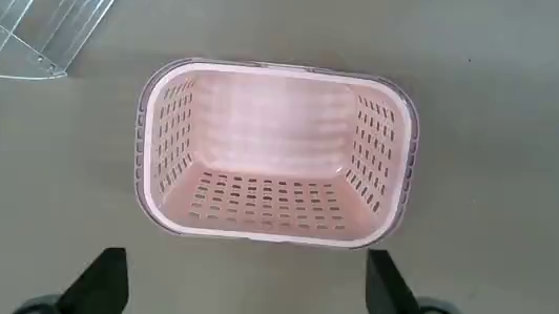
- How long do you think the pink basket is?
- About 298 millimeters
- teleop here, will the pink basket fit between the pads at 490 millimeters open? (yes/no)
- Yes
- What's the camera's distance to the pink basket?
- About 613 millimeters
